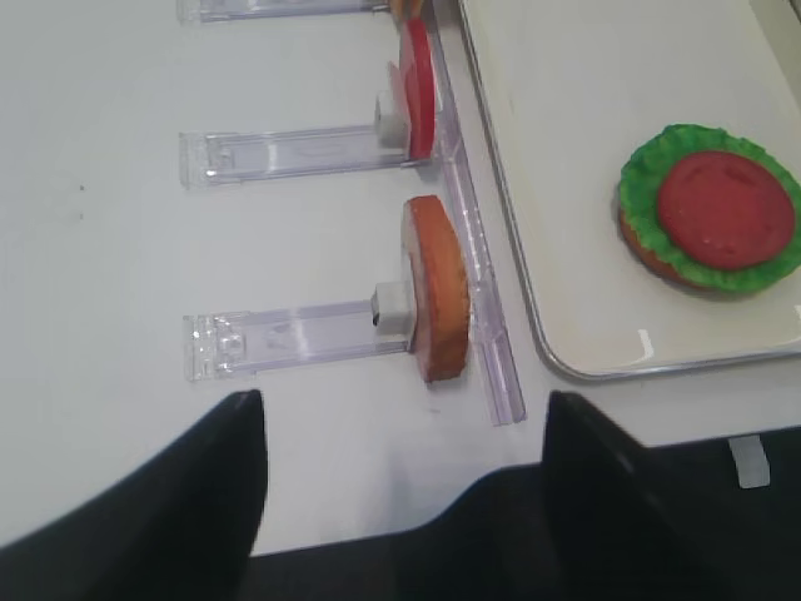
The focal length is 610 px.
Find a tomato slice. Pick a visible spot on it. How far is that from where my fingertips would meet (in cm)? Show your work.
Where the fingertips would meet: pixel (407, 414), depth ~ 12.1 cm
Tomato slice: pixel (724, 209), depth ~ 37.5 cm
Forward = object depth - fingertip depth = 37.5 - 12.1 = 25.4 cm
Right of the fingertips ~ 19.4 cm
Down from the fingertips ~ -6.6 cm
Total distance = sqrt(forward**2 + right**2 + down**2) = sqrt(25.4**2 + 19.4**2 + (-6.6)**2) = 32.6 cm
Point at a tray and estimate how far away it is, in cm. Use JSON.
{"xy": [616, 69], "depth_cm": 45.0}
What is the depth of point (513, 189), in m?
0.41
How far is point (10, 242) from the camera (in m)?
0.37
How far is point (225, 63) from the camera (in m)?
0.43
